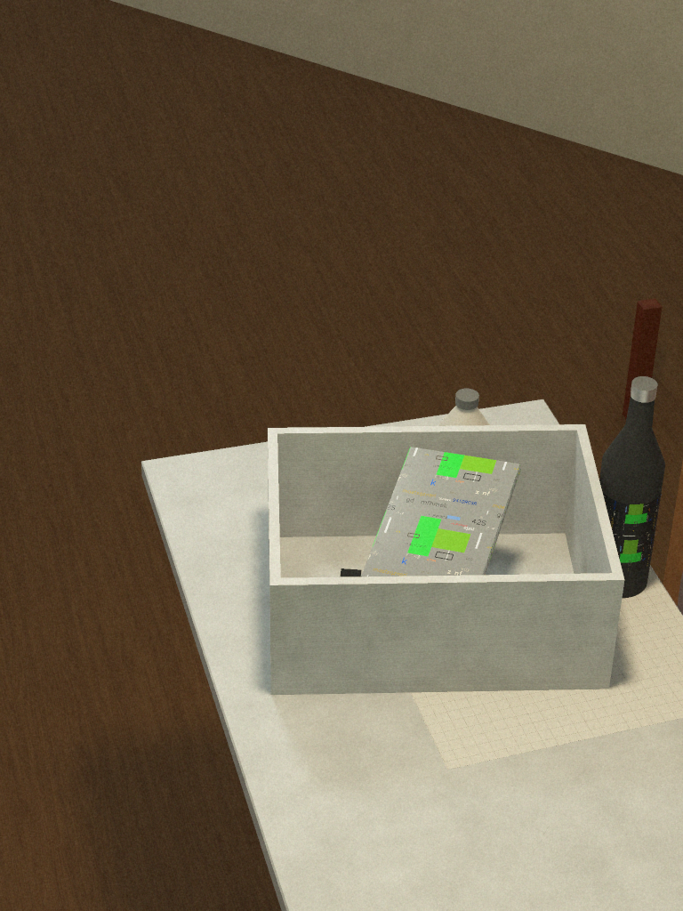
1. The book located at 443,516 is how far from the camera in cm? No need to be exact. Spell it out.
Two hundred nineteen centimetres.
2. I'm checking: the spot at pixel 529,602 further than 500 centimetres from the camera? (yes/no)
No.
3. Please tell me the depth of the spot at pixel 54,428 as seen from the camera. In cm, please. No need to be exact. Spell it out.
Four hundred thirteen centimetres.
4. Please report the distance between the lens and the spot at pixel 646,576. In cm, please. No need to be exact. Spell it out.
Two hundred twenty-nine centimetres.
